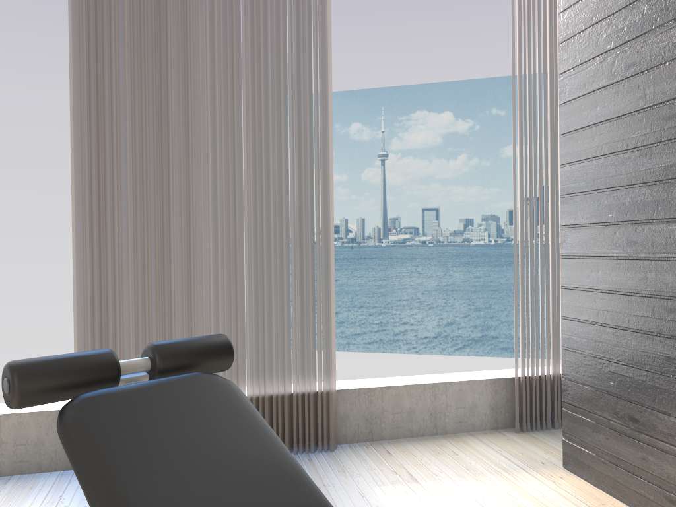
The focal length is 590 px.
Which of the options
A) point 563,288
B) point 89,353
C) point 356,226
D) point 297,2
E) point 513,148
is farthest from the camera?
point 356,226

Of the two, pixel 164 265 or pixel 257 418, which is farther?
pixel 164 265

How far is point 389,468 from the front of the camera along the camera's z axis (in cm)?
247

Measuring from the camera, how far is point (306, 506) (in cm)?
95

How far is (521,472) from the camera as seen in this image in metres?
2.41

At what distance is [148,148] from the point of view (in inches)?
98.2

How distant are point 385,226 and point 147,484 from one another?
104 ft

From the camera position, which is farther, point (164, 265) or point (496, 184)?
point (496, 184)

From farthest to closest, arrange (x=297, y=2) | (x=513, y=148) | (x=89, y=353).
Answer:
(x=513, y=148) > (x=297, y=2) > (x=89, y=353)

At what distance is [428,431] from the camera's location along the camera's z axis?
2.89 m

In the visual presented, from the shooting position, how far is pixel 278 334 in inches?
103

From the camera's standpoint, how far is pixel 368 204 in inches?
1284

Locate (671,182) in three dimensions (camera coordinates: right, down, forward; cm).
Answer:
(107, -23, 188)

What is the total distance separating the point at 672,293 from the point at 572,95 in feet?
2.98

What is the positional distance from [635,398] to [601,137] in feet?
3.13

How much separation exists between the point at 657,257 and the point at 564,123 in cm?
73

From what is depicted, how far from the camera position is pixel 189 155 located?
2543 millimetres

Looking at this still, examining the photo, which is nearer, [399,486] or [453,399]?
[399,486]

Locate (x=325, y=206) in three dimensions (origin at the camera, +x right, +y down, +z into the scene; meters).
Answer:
(-0.06, -0.22, 2.70)

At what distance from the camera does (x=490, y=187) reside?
3077 centimetres

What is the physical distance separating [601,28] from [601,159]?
0.49 metres

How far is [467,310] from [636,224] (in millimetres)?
29890

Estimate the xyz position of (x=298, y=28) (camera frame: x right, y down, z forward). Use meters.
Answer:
(-0.18, -1.03, 2.68)
